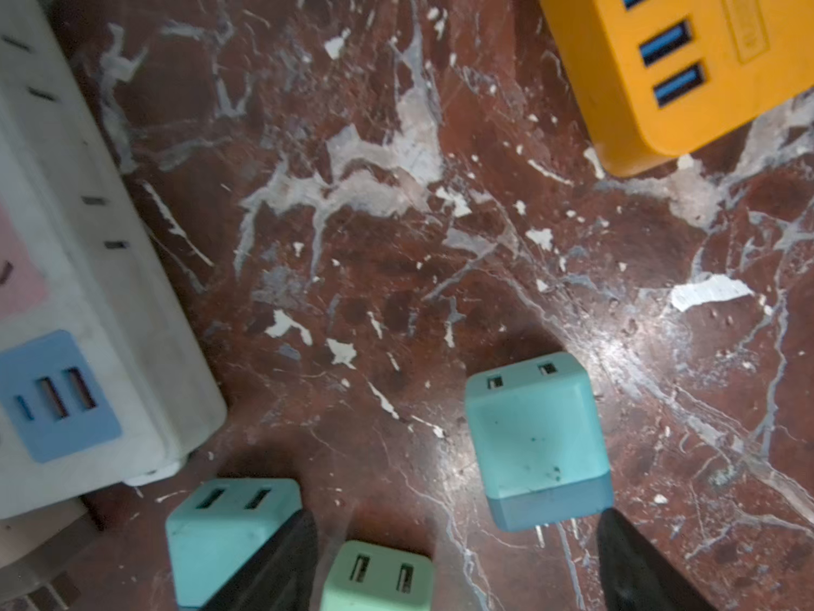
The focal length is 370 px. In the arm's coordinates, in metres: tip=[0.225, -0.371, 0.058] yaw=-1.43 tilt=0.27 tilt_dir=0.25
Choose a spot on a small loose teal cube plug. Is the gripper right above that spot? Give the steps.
Small loose teal cube plug: pixel (538, 439)
Going straight down, the gripper lands at: (457, 435)
Gap right in the image ~ 0.026 m
Gap up in the image ~ 0.011 m
Image right, in the arm's axes = (cos(yaw), sin(yaw)) = (cos(-1.43), sin(-1.43)) = (0.140, -0.990)
Image up, in the arm's axes = (-sin(yaw), cos(yaw)) = (0.990, 0.140)
Move = gap right * image right + gap up * image up = 0.026 * (0.140, -0.990) + 0.011 * (0.990, 0.140) = (0.015, -0.024) m
Goal = tip + move = (0.225, -0.371) + (0.015, -0.024) = (0.240, -0.395) m
Length of the move = sqrt(0.015**2 + (-0.024)**2) = 0.028 m
Lined up (within 0.02 m)? 0.028 >= 0.02, so no
